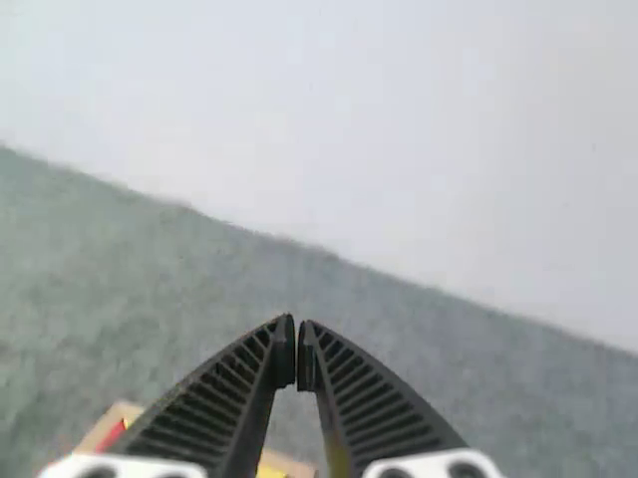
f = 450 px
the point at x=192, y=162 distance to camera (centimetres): 46.8
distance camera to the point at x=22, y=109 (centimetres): 49.1
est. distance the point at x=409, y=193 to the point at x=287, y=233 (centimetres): 13.3
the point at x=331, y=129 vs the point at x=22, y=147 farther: point at x=22, y=147
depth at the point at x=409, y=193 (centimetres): 42.7
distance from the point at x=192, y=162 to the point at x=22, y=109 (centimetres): 20.1
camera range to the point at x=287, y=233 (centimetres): 47.5
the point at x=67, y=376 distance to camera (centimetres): 26.5
